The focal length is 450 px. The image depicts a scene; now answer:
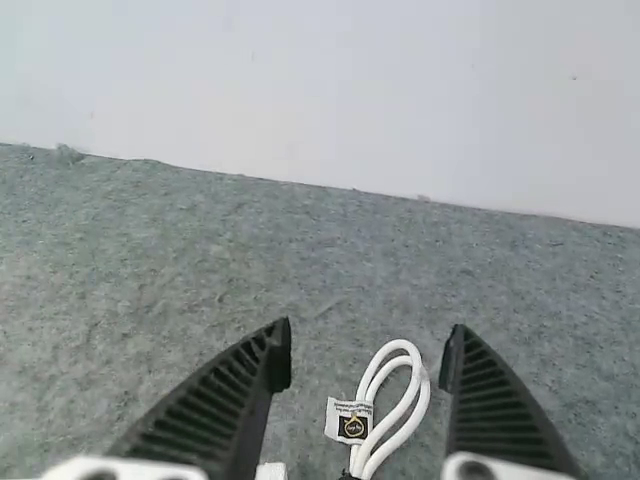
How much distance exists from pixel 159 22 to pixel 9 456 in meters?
0.351

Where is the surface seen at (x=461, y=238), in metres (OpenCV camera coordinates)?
(0.111, -0.002, 0.379)

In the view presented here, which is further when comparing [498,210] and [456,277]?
[498,210]

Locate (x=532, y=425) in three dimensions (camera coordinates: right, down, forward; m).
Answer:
(0.036, 0.033, 0.081)

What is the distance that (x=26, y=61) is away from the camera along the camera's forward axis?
457mm

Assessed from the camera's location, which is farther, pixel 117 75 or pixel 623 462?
pixel 117 75

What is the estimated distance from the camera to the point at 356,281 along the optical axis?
0.346 metres

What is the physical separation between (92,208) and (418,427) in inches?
13.82

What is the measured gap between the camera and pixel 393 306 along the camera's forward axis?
1.073ft

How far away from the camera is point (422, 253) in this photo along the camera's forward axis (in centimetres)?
36.7

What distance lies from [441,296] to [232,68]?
0.273m

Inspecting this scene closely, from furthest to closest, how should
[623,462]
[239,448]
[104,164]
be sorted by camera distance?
[104,164] → [623,462] → [239,448]

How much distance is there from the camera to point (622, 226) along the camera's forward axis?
0.395 meters

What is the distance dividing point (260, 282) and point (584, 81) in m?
0.291

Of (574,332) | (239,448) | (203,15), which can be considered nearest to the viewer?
(239,448)

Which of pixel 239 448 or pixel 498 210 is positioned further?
pixel 498 210

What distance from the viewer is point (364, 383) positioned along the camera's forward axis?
281mm

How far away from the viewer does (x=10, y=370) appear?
0.977ft

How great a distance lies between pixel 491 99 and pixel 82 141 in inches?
16.75

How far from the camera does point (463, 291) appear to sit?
335 mm

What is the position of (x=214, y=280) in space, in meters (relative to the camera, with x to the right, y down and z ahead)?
(-0.090, 0.031, 0.352)

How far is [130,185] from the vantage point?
0.454 meters

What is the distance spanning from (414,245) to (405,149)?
97 millimetres
